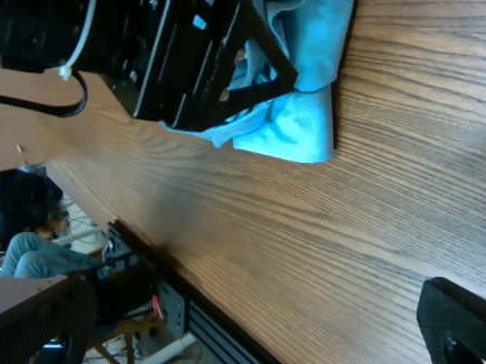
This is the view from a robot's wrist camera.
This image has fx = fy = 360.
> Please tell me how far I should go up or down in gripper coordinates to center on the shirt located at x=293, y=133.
down by 0.029 metres
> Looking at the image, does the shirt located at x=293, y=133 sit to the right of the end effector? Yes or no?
yes
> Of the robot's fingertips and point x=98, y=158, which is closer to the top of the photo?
point x=98, y=158
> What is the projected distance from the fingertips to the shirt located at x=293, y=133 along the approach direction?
approx. 0.210 metres
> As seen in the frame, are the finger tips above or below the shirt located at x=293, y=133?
below
